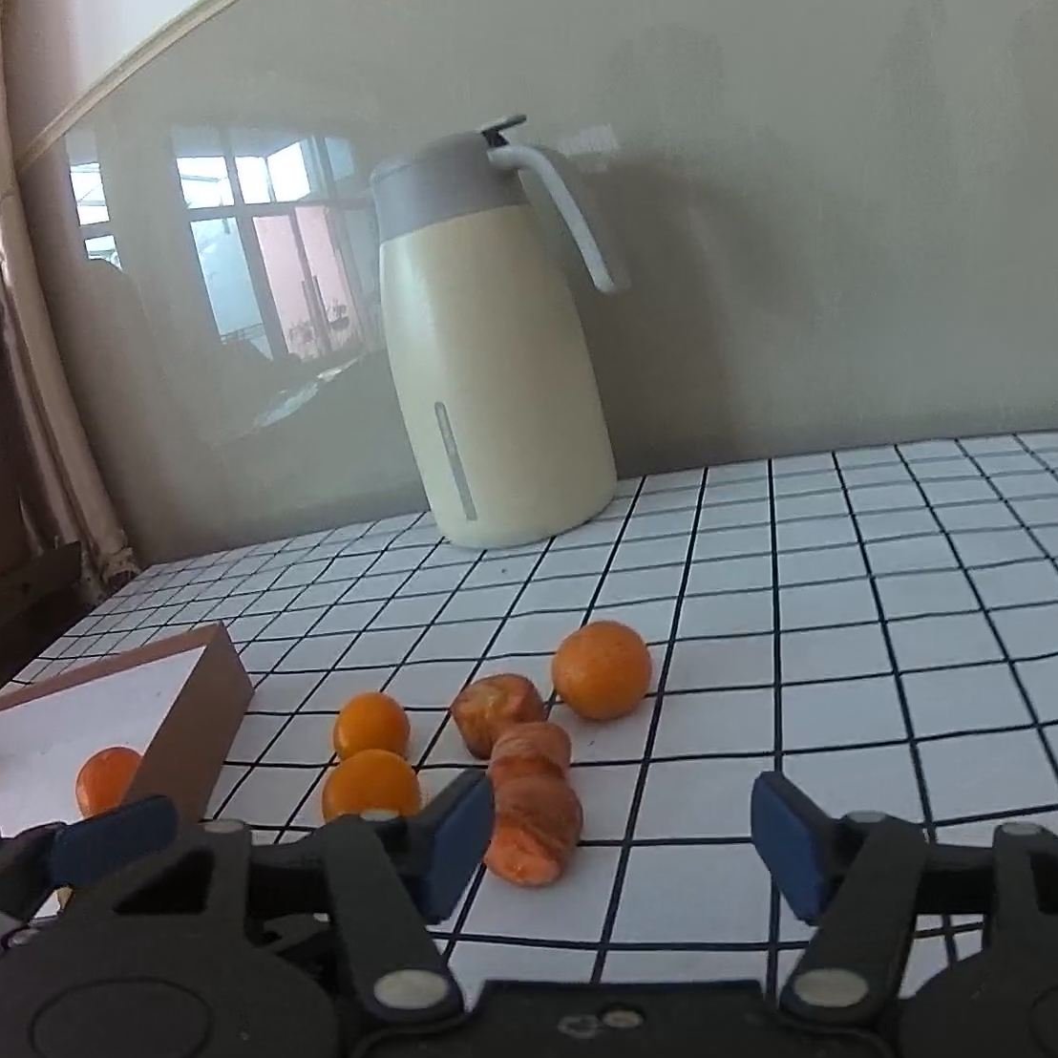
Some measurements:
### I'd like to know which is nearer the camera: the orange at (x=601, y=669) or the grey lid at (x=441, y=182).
The orange

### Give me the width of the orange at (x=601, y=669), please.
About 0.037 metres

